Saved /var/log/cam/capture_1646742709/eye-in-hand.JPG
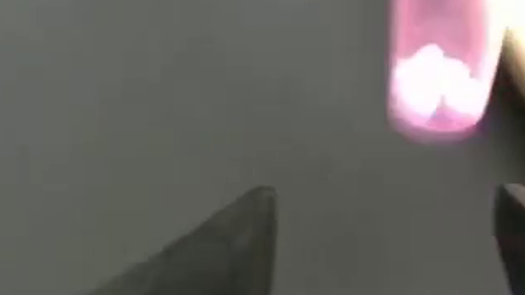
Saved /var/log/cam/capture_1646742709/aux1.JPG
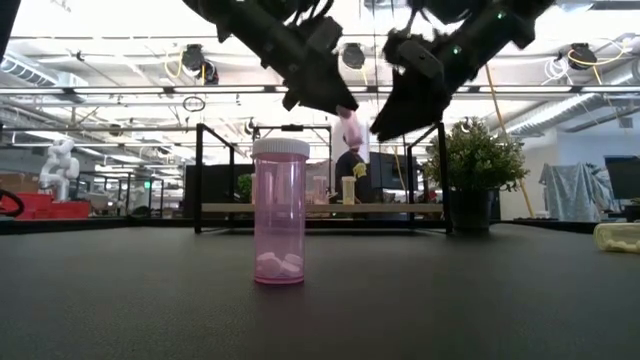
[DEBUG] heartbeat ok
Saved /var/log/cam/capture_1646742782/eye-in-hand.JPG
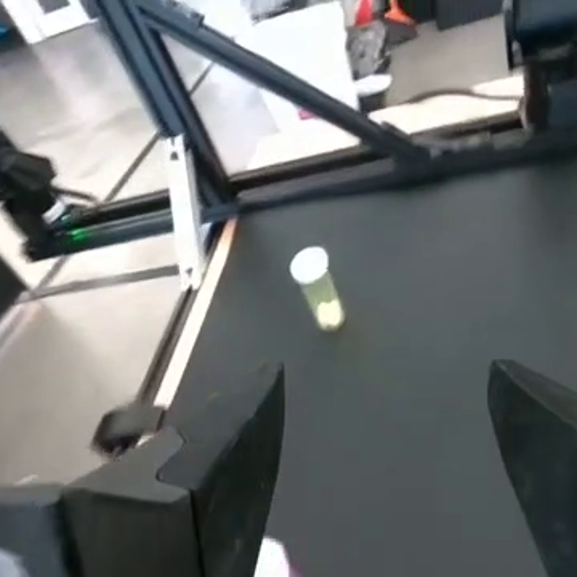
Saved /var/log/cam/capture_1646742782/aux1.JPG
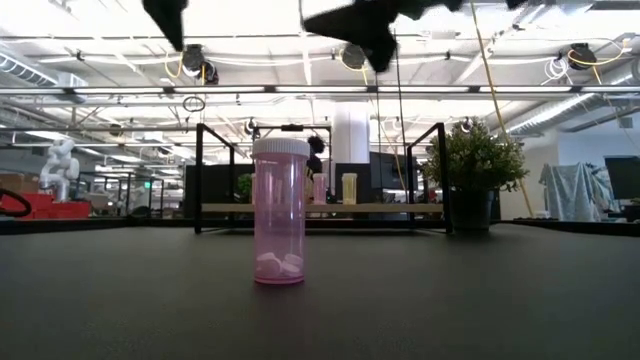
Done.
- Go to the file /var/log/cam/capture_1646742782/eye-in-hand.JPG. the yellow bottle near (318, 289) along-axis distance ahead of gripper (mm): 259
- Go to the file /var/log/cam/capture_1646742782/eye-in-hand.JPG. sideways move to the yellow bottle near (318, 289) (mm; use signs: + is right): -24
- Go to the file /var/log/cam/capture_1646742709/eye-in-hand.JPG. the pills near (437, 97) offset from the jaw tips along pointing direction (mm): 14
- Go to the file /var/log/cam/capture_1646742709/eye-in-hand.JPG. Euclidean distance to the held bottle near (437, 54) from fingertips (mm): 32
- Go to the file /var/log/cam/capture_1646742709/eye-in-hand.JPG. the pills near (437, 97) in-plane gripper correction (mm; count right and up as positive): [12, 18]
